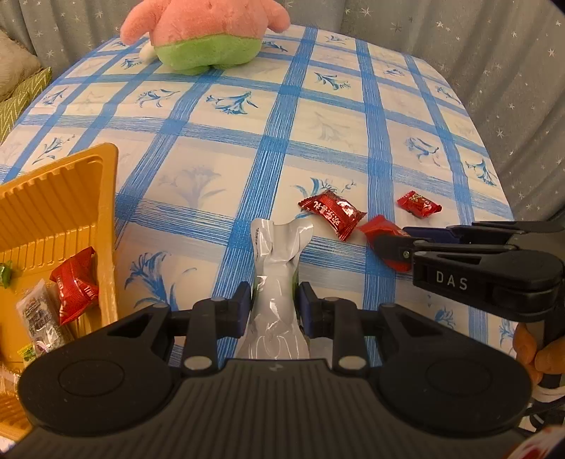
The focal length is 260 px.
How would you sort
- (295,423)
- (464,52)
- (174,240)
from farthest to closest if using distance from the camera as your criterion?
(464,52)
(174,240)
(295,423)

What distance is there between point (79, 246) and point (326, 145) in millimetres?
271

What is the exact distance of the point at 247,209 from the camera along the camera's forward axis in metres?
0.229

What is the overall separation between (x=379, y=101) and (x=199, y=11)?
0.909 ft

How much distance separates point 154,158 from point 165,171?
0.024 meters

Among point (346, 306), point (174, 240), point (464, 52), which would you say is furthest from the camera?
point (464, 52)

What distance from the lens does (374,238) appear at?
203 mm

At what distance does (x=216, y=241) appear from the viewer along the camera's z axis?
21.1 cm

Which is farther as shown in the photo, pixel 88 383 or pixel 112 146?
pixel 112 146

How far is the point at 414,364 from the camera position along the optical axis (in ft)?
0.178

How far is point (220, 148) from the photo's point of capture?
0.261 m

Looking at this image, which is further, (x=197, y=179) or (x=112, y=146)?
(x=197, y=179)

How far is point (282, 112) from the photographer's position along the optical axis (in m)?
0.298

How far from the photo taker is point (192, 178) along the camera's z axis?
0.241 m

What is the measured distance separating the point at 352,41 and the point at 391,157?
38.6 centimetres

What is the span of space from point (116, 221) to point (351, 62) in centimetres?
45.1

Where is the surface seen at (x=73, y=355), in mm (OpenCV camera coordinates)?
(-57, 37, 50)

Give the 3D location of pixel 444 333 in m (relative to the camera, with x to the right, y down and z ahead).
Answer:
(0.053, 0.034, 0.065)

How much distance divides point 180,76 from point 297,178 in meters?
0.254

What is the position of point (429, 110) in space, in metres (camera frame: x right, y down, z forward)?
(0.252, -0.186, 0.349)

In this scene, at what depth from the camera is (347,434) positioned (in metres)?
0.037

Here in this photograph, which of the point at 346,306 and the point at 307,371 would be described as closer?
the point at 307,371

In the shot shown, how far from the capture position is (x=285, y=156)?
26.2 cm
